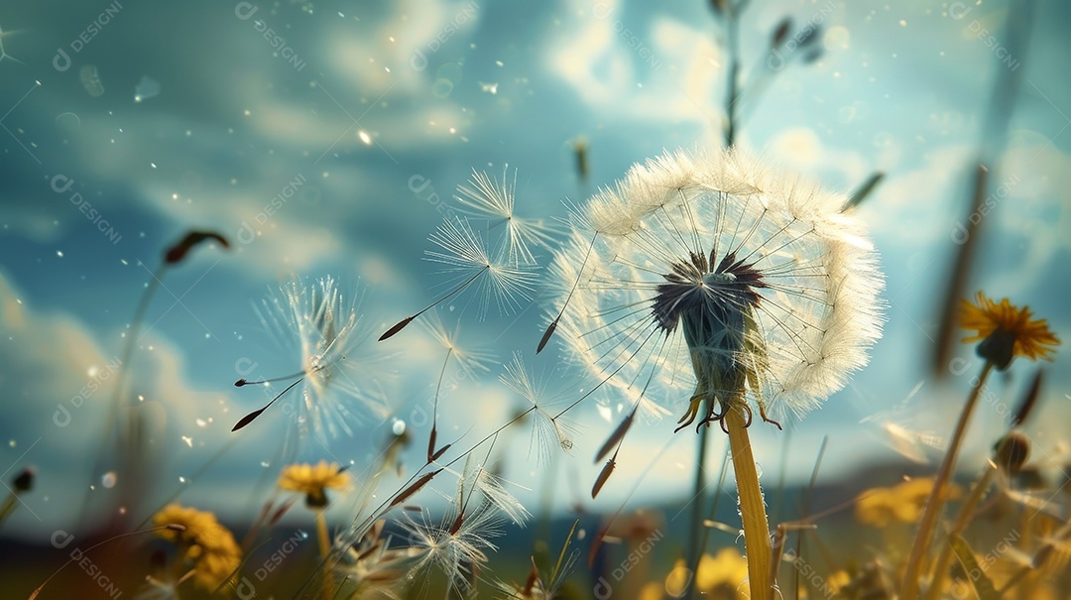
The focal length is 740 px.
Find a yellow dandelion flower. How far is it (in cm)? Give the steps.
Location: (1006, 331)
Edge pixels: (960, 311), (1055, 350)
Span in the image = sqrt((1055 - 960)^2 + (350 - 311)^2) = 103 px
Actual span ≈ 3.4 cm
Distance = focal length * actual span / span in the image = 740 * 3.4 / 103 = 24.4 cm
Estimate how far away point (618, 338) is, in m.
0.271
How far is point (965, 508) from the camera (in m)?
0.239
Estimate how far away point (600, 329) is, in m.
0.276
